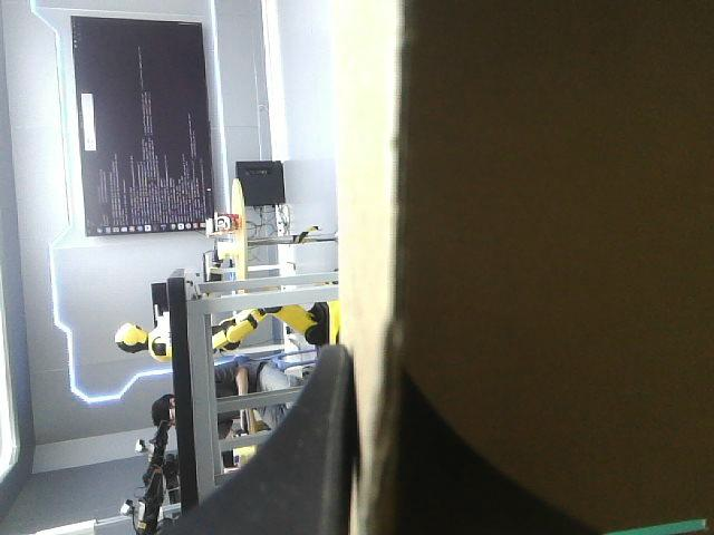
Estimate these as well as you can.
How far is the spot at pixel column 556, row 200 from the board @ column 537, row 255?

9 millimeters

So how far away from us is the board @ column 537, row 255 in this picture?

84 millimeters

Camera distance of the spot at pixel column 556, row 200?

82 millimeters

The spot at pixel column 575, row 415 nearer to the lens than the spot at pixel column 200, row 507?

no

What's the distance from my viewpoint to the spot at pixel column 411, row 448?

76 millimeters

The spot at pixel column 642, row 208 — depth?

83 millimeters

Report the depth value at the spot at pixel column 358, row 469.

94 millimeters

